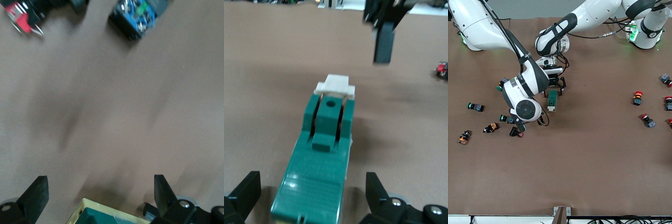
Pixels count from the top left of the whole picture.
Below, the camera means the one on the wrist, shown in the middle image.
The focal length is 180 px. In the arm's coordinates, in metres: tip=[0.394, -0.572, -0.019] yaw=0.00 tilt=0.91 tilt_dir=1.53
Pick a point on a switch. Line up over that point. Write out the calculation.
Switch: at (321, 159)
Where the gripper would land: (313, 182)
Error right in the picture ≈ 0.007 m
Error up in the picture ≈ -0.001 m
Picture right, in the arm's axes = (cos(yaw), sin(yaw)) = (cos(0.00), sin(0.00)) = (1.000, 0.000)
Picture up, in the arm's axes = (-sin(yaw), cos(yaw)) = (0.000, 1.000)
Move = error right · picture right + error up · picture up = 0.007 · (1.000, 0.000) + (-0.001) · (0.000, 1.000) = (0.007, -0.001) m
New position = tip + move = (0.394, -0.572) + (0.007, -0.001) = (0.401, -0.573) m
Distance to move = √(0.007² + (-0.001)²) = 0.007 m
Already lined up (within 0.02 m)? 0.007 < 0.02, so yes
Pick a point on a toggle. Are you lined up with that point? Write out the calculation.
Toggle: at (336, 85)
Where the gripper would land: (313, 182)
Error right in the picture ≈ 0.021 m
Error up in the picture ≈ 0.072 m
Picture right, in the arm's axes = (cos(yaw), sin(yaw)) = (cos(0.00), sin(0.00)) = (1.000, 0.000)
Picture up, in the arm's axes = (-sin(yaw), cos(yaw)) = (0.000, 1.000)
Move = error right · picture right + error up · picture up = 0.021 · (1.000, 0.000) + 0.072 · (0.000, 1.000) = (0.021, 0.072) m
New position = tip + move = (0.394, -0.572) + (0.021, 0.072) = (0.415, -0.500) m
Distance to move = √(0.021² + 0.072²) = 0.075 m
Lined up (within 0.02 m)? 0.075 ≥ 0.02, so no
